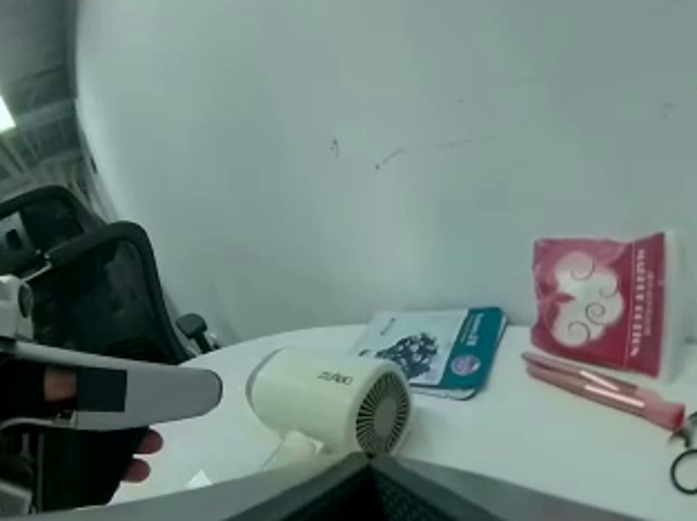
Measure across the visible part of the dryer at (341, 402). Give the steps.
Physical size ≈ 12.3 cm
Endpoints: (245, 390), (411, 412)
Size in the image = √((411 − 245)² + (412 − 390)²) = 167 px
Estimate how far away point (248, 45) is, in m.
0.388
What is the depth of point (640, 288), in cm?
19.5
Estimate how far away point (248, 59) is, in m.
0.400
